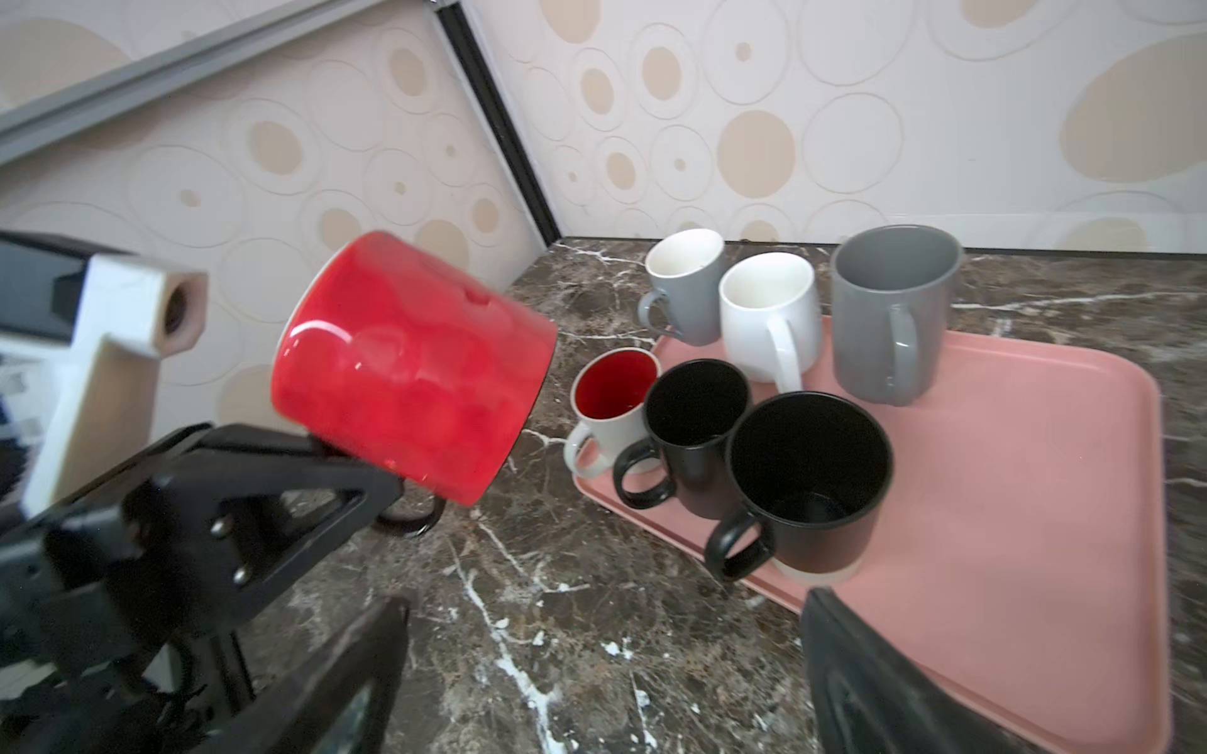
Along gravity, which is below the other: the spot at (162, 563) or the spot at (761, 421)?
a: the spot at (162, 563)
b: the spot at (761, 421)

b

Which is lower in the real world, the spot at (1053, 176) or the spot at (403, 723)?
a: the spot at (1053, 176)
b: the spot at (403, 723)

b

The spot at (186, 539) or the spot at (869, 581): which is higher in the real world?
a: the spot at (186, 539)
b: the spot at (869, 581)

a

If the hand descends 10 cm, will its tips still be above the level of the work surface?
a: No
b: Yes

b

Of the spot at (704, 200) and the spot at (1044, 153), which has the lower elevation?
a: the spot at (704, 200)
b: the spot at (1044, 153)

a

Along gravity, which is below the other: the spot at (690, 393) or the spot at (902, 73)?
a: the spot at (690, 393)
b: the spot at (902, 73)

a

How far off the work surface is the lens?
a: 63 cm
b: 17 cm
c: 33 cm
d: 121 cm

c

